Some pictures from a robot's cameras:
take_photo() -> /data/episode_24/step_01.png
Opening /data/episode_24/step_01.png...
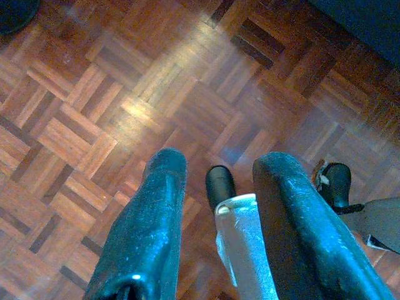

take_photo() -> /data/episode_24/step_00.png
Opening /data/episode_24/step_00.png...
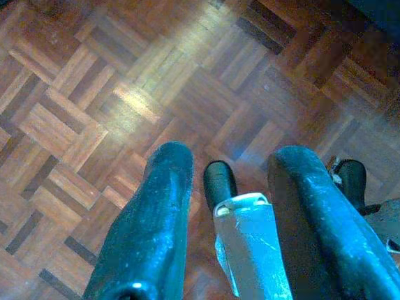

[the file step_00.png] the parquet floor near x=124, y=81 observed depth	0.663 m
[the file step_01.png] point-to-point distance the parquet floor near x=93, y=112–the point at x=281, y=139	0.497 m
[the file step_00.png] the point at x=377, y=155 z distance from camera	0.649 m
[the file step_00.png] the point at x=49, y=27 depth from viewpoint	0.669 m
